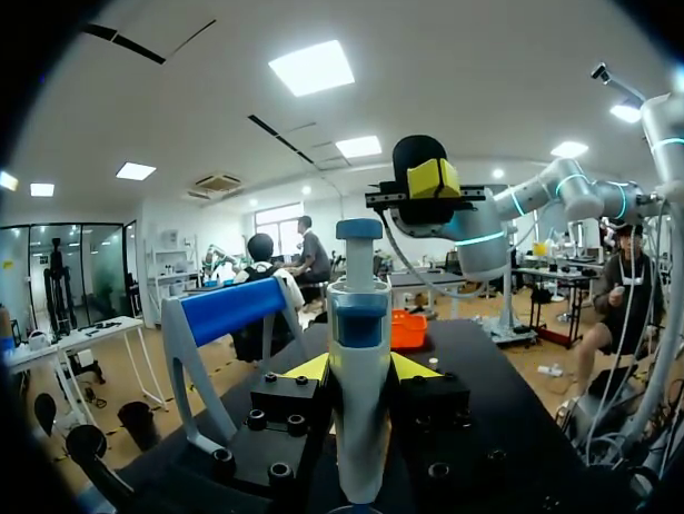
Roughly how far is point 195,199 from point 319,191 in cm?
288.7

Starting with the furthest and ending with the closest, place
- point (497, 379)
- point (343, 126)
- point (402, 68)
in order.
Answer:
point (343, 126), point (402, 68), point (497, 379)

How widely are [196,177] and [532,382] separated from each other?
508.8 centimetres

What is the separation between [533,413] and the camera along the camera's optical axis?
0.806 ft

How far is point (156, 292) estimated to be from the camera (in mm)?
3354

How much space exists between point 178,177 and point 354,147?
9.609 feet

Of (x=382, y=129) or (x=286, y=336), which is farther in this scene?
(x=382, y=129)

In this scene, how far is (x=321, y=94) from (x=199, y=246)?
14.065 ft

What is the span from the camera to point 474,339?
646 millimetres

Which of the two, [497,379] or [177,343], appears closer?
[177,343]

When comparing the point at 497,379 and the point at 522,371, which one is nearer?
the point at 497,379

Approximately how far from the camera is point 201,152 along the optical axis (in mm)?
2606

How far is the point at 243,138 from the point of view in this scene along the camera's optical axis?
2542mm

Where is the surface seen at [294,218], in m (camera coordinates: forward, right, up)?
(6.117, -1.268, 1.016)

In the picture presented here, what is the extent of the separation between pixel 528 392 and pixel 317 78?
231.4 centimetres

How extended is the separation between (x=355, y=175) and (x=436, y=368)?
4255mm

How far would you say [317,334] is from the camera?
89.4cm

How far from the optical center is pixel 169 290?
143.00 inches

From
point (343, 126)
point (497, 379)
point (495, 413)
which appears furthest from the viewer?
point (343, 126)

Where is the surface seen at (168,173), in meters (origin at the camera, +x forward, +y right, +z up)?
(2.826, -2.770, 1.354)

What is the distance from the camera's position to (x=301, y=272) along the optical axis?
9.327 ft

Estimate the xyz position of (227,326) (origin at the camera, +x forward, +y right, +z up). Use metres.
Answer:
(0.318, -0.175, -0.103)

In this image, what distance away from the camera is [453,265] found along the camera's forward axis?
4.648 metres
